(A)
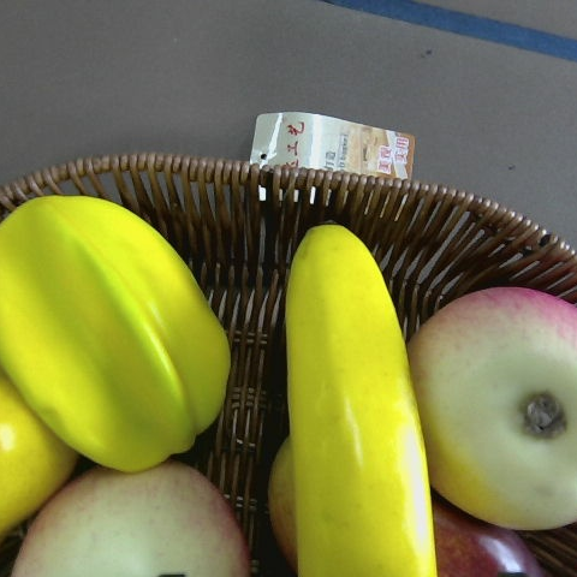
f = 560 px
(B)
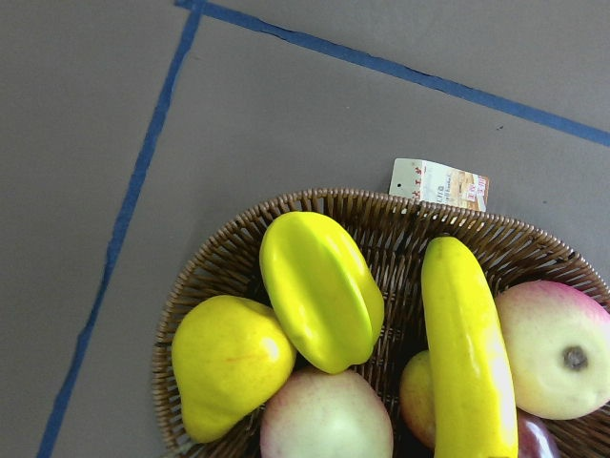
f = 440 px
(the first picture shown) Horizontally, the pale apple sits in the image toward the right.
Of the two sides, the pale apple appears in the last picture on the right.
